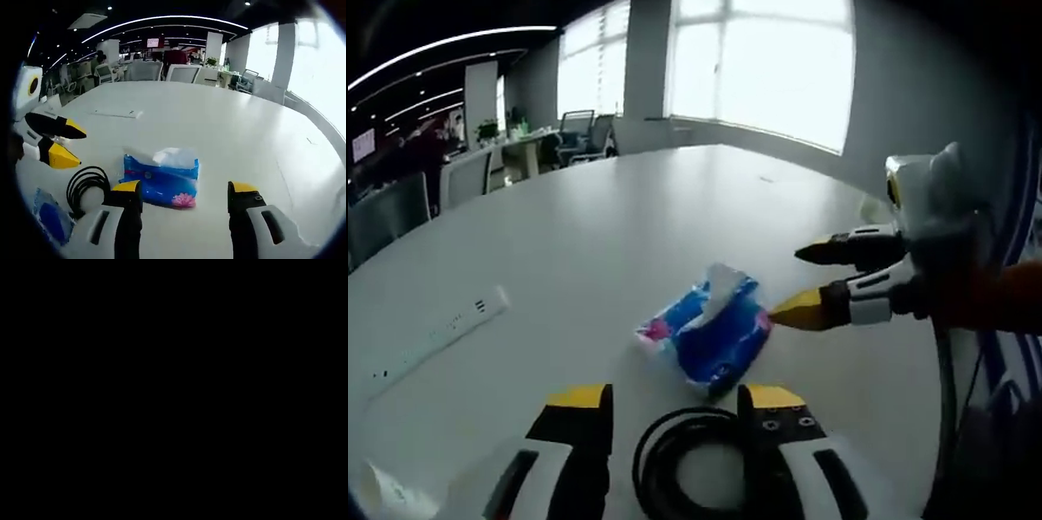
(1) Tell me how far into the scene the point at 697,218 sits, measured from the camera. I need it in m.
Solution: 0.515
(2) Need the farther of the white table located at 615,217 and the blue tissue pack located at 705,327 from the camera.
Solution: white table
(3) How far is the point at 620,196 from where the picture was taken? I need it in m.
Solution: 0.586
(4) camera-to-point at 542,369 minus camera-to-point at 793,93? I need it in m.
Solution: -1.410
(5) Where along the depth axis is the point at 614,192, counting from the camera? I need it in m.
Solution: 0.617
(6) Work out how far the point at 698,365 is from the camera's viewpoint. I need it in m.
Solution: 0.213
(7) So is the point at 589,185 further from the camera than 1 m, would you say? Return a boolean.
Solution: false
